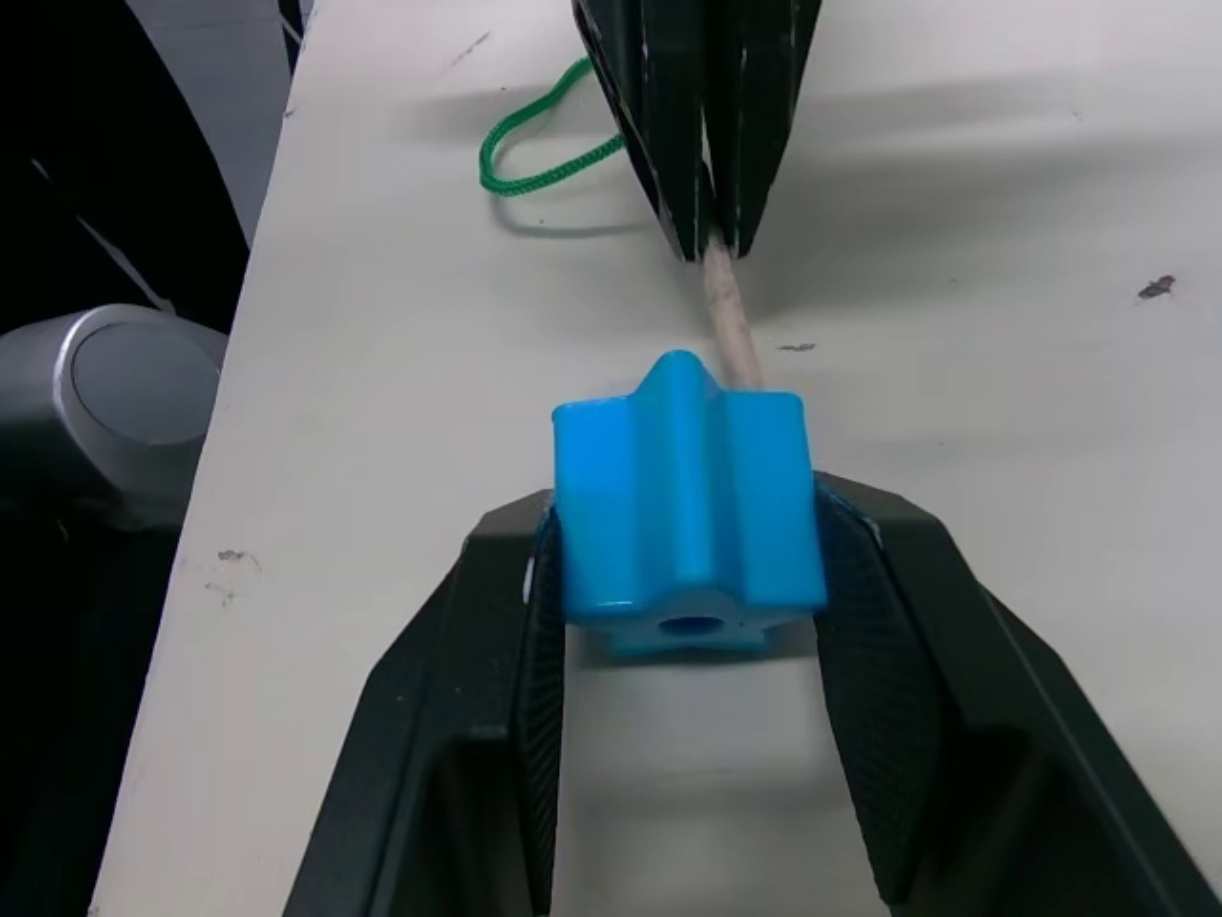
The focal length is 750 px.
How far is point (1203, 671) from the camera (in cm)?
8.5
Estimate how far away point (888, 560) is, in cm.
7.0
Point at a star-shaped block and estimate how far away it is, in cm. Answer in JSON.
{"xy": [688, 507], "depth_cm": 7.7}
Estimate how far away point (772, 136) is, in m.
0.098
